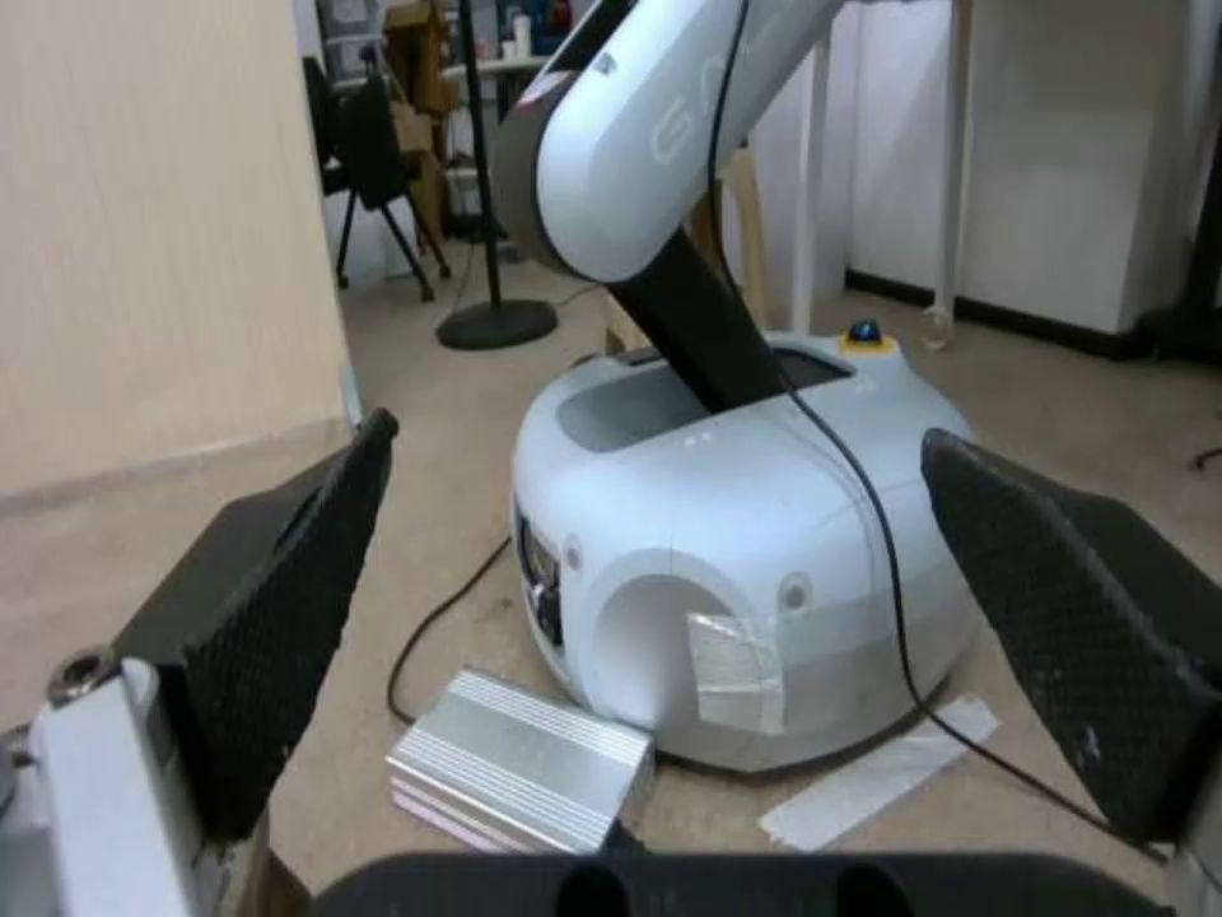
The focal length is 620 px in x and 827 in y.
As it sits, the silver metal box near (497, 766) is six centimetres tall.
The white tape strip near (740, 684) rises fifteen centimetres from the floor.
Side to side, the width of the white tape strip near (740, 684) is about eight centimetres.
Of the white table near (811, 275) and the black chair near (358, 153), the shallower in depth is the white table.
